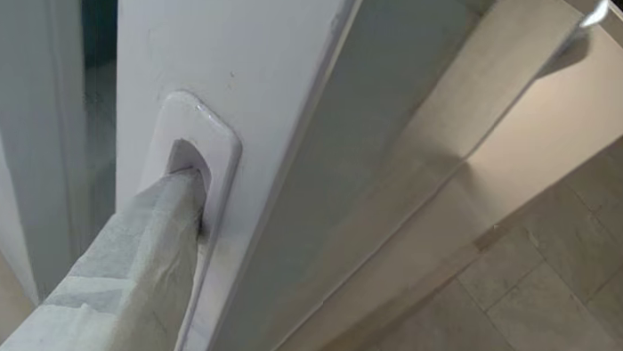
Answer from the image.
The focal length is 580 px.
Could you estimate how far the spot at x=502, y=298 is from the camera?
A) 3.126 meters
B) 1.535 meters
B)
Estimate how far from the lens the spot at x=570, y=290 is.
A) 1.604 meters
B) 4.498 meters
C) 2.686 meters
A)
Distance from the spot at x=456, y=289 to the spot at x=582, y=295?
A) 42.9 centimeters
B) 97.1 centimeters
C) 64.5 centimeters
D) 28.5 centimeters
A)
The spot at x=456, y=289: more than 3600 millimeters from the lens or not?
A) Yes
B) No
B)
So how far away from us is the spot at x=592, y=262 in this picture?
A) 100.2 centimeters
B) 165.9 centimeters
B)
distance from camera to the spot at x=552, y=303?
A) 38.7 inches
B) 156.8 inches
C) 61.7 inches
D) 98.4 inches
C)
